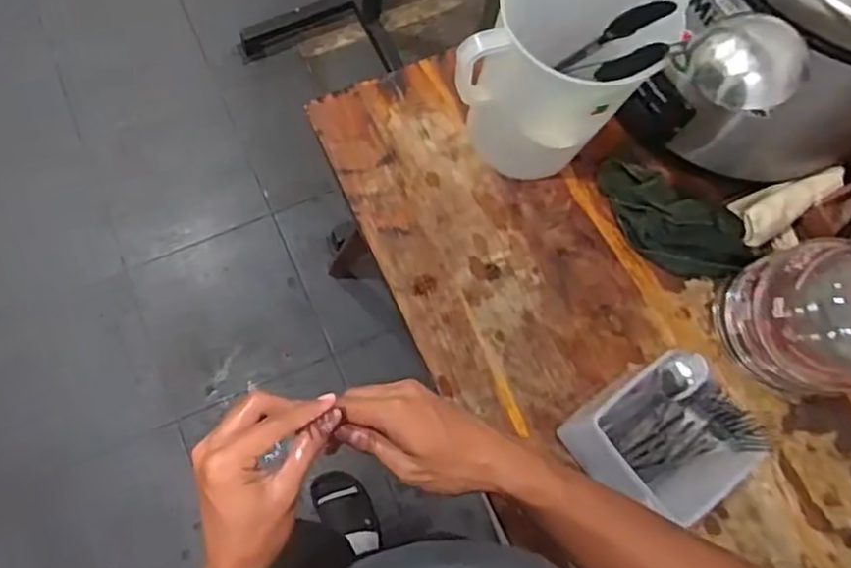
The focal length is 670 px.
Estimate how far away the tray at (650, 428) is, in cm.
76.3
